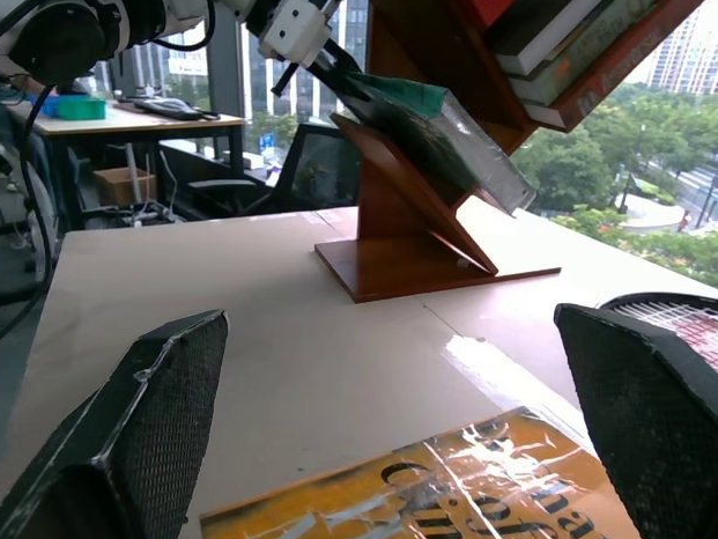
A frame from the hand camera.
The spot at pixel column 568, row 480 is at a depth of 0.276 m.
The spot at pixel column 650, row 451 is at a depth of 0.071 m.
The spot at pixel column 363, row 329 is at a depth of 0.439 m.
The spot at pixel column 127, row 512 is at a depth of 0.060 m.
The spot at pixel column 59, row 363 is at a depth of 0.374 m.
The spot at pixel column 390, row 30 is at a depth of 0.518 m.
